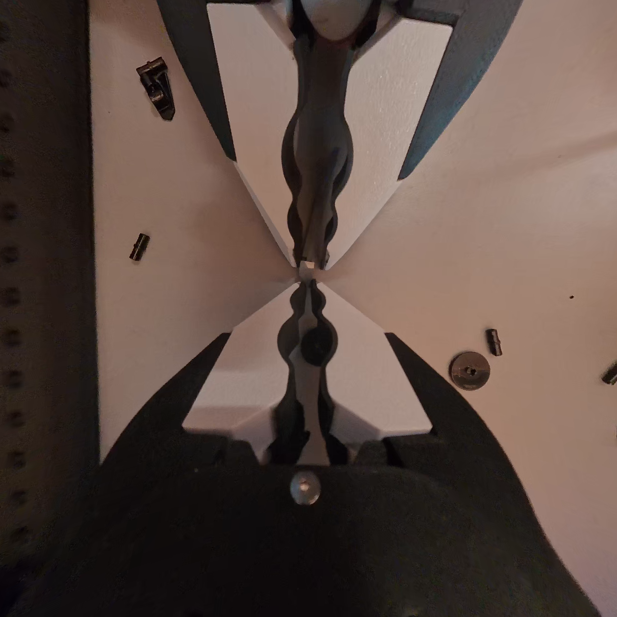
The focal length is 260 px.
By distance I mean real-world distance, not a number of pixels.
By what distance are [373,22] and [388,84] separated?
0.020 m

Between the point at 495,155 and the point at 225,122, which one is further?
the point at 495,155

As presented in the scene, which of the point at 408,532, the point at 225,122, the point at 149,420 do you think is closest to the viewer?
the point at 408,532

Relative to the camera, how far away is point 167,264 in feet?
0.508

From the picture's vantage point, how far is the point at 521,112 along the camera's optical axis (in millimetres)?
153

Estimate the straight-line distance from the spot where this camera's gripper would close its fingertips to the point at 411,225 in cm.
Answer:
7.1

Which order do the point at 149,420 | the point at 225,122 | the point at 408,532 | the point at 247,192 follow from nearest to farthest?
the point at 408,532
the point at 149,420
the point at 225,122
the point at 247,192

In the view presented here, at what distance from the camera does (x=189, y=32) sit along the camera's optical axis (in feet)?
0.242

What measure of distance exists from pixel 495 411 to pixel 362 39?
0.195 meters

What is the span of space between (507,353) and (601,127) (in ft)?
0.473

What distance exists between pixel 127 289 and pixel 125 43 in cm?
13.9

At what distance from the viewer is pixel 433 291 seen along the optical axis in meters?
0.158

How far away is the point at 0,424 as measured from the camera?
0.137 m

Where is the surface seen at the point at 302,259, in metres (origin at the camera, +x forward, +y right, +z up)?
(0.155, -0.004, 0.029)

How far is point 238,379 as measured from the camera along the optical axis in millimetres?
76

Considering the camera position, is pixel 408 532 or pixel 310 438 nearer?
pixel 408 532

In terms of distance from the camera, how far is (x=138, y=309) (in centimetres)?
15.6

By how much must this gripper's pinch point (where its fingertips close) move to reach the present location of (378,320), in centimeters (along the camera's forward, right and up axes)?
(0.6, 4.2, -2.2)

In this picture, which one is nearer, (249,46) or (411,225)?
(249,46)

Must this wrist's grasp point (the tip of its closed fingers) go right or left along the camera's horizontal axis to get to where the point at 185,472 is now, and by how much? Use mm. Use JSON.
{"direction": "left", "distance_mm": 27}

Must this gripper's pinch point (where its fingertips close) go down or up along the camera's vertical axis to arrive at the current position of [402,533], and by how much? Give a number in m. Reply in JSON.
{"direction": "down", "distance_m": 0.053}

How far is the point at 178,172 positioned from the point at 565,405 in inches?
10.84

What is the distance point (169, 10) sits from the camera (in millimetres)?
71

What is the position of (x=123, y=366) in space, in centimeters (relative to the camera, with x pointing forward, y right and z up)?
(15.7, -11.2, -3.5)

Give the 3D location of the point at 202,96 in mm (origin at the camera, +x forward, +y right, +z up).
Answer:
(85, -35, 70)

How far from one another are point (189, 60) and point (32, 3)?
13.7 centimetres

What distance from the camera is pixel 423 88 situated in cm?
7.7
